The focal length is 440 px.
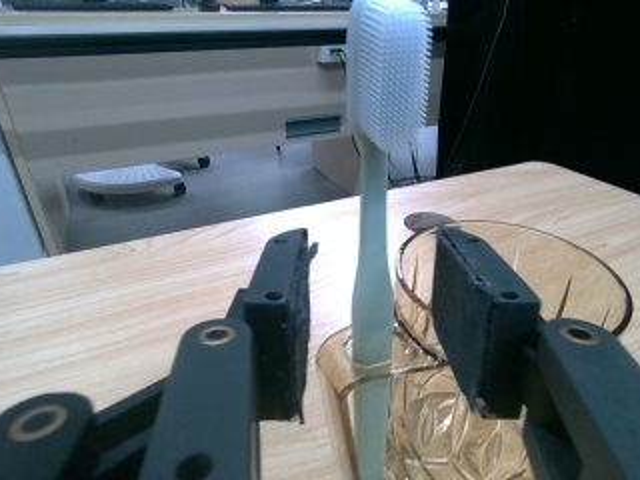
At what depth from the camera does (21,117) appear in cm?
116.1

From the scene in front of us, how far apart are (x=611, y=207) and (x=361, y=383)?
42.6cm

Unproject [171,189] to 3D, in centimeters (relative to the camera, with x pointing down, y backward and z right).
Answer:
(-22.8, -194.7, -66.4)

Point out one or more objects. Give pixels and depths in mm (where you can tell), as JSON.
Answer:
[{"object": "toothbrush", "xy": [375, 249], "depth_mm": 105}, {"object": "amber glass", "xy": [593, 295]}]

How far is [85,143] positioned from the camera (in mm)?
1252

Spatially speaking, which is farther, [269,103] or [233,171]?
[233,171]

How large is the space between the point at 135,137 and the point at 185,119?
6.10 inches

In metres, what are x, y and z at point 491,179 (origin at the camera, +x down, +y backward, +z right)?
(-0.070, -0.494, 0.197)

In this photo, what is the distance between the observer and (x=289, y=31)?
103.0 cm

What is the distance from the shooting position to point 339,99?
1.477 metres

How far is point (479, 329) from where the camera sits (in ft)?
0.252

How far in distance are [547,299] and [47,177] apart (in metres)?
1.412

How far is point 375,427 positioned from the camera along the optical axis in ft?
0.402

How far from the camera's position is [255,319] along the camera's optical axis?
7.4 cm

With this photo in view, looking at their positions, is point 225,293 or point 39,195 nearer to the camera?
point 225,293

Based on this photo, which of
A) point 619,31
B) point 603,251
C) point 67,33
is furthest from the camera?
point 619,31

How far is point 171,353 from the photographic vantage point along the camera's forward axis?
0.257m

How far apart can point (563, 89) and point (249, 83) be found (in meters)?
0.941
